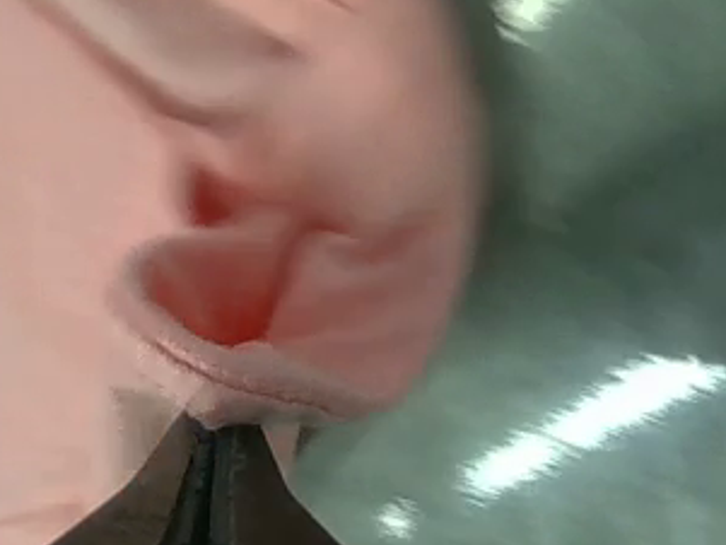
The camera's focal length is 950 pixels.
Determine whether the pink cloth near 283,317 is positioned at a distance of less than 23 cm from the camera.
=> yes
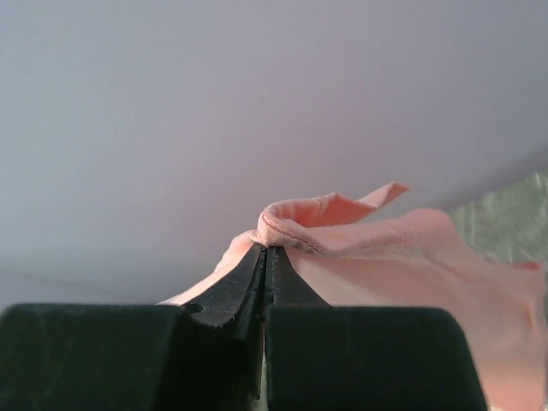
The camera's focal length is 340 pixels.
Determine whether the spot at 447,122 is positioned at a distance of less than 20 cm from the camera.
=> no
